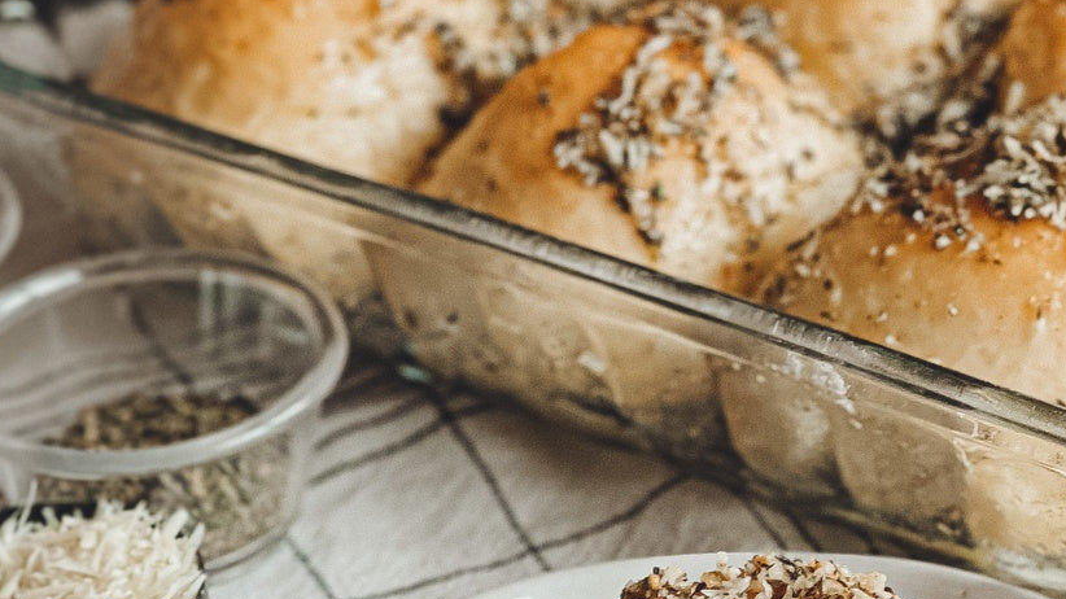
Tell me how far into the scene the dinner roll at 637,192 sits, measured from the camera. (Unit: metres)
Roughly 0.338m.
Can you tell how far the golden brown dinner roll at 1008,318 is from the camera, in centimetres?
The golden brown dinner roll at 1008,318 sits about 31.5cm away.
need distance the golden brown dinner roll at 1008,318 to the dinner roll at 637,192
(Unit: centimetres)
Looks like 5.8cm.
